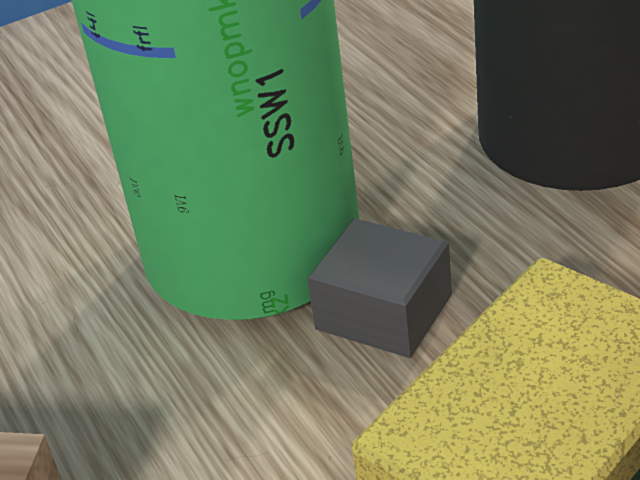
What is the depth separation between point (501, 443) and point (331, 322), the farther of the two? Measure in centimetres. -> 6.8
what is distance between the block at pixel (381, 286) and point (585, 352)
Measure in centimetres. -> 6.6
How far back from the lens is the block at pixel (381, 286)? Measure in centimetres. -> 38.1
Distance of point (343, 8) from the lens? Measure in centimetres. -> 56.2
